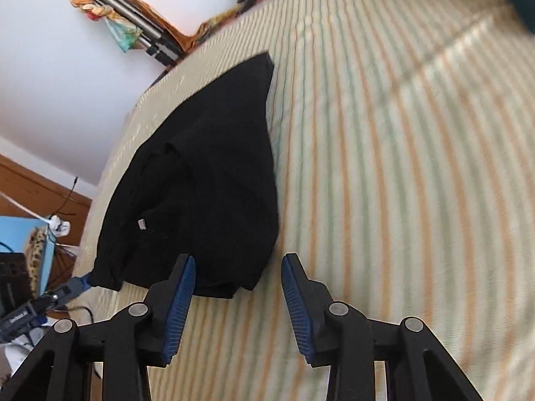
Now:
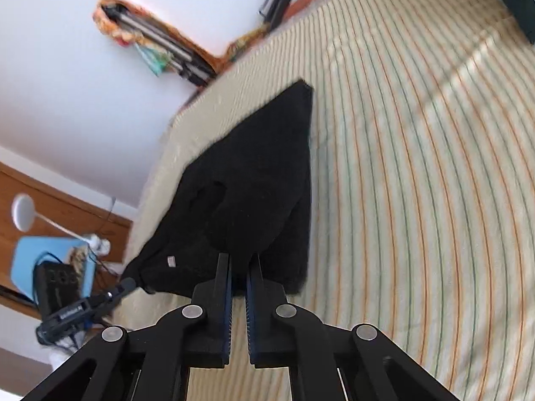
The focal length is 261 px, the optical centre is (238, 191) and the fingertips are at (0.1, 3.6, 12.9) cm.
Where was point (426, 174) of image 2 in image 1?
[396, 163]
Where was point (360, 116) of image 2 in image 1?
[322, 95]
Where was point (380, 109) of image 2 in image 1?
[346, 88]
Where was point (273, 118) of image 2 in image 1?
[230, 94]
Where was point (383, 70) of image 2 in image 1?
[354, 47]
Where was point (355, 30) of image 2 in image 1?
[330, 9]
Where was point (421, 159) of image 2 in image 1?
[391, 146]
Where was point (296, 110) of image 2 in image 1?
[257, 88]
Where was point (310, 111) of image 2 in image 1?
[268, 90]
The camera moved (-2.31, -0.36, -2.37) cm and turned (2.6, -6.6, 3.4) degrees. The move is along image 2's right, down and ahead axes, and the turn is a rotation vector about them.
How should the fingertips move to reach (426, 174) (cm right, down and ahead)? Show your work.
In image 1: (396, 163)
Lens distortion: too large to triangulate
Estimated depth ≈ 12.1 cm
Right of the camera ≈ 10.9 cm
Down from the camera ≈ -1.0 cm
Offset = (right, down, depth) - fingertips = (10.9, -1.0, 12.1) - (0.1, 3.6, 12.9) = (10.8, -4.6, -0.8) cm
Is that point where the fingertips would close? no
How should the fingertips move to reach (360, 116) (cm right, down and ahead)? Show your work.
In image 1: (322, 95)
Lens distortion: significant, but it mostly cancels in the depth
Corrected for the turn = (322, 95) rotated by (-2.6, 6.6, -3.4) degrees = (349, 99)
Parallax in y = 99 - 116 = -17 px
Pixels from centre = 99 - 191 = -92 px
Depth = (focal length * move down - pixels from centre * move ahead) / parallax = (261 * (-0.36) - (-92) * (-2.37)) / (-17) = (-93.96 - 218.04) / (-17) = -312 / (-17) = 18.4 cm
Right of the camera ≈ 9.7 cm
Down from the camera ≈ -6.0 cm
Offset = (right, down, depth) - fingertips = (9.7, -6.0, 18.4) - (0.1, 3.6, 12.9) = (9.6, -9.6, 5.5) cm
Is that point where the fingertips would close? no
